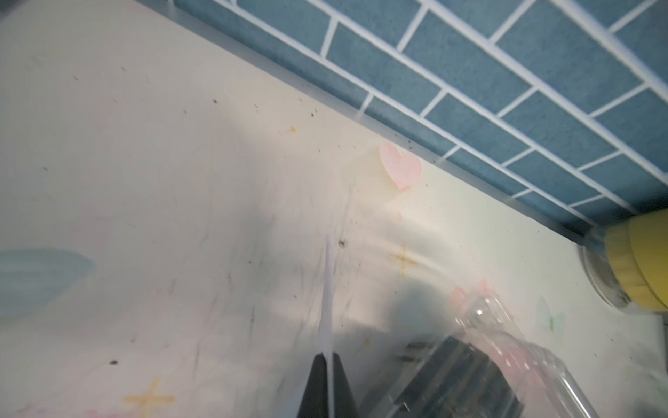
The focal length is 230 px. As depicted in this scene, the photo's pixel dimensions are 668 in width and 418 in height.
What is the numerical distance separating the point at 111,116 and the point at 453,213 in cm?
31.2

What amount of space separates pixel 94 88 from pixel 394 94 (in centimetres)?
23.7

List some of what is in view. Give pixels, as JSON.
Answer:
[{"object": "thin white sheet", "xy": [328, 296]}]

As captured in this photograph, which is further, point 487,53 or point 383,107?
point 383,107

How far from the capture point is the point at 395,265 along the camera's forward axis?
20.4cm

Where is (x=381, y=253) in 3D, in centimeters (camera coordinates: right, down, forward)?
(4.8, 2.4, 20.4)

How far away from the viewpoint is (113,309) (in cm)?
13.0

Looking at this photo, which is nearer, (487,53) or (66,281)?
(66,281)

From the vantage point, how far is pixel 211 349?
5.50 inches

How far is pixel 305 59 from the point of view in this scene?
0.695 feet

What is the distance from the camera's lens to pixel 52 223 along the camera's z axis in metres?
0.132

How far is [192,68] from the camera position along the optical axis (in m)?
0.196

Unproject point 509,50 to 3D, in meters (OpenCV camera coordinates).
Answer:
(0.140, -0.125, 0.180)

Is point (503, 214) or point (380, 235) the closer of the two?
point (380, 235)

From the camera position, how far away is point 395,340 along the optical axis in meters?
0.183

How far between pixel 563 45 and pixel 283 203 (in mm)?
233

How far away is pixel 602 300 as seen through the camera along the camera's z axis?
30.4 cm

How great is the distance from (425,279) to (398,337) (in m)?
0.056
